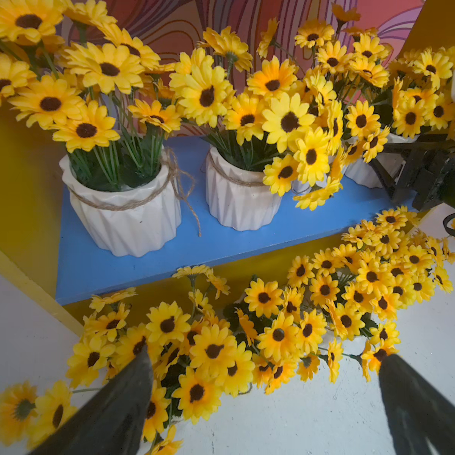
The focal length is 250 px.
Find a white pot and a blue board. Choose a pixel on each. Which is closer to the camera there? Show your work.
White pot: at (244, 207), depth ≈ 26.4 cm
Blue board: at (92, 272), depth ≈ 23.7 cm
Compare the depths: 23.7 < 26.4
Closer to the camera: blue board
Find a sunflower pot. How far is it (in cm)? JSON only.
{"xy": [358, 171], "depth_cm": 37.7}
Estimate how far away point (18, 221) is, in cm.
18.6
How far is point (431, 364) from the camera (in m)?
0.391
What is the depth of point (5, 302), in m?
0.337
